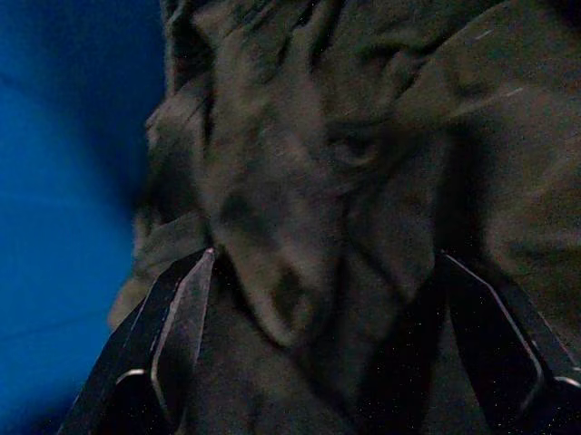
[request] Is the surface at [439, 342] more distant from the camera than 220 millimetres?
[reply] No.
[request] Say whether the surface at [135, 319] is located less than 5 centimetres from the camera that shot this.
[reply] No.
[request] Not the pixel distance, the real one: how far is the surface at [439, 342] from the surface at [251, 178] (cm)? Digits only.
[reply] 7.0
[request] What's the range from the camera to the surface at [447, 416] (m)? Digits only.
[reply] 0.095
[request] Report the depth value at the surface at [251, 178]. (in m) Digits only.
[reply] 0.109
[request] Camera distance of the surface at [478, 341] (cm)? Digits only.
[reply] 8.6
